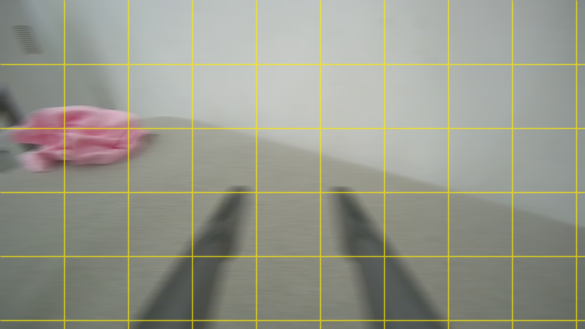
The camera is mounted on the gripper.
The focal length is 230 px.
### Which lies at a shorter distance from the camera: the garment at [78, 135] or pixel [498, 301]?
pixel [498, 301]

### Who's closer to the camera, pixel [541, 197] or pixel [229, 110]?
pixel [541, 197]

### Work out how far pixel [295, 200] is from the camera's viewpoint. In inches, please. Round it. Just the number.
13

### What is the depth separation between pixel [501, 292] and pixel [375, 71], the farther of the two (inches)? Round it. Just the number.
10

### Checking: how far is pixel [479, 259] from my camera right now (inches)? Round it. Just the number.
10

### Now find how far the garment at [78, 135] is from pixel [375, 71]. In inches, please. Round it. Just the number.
22

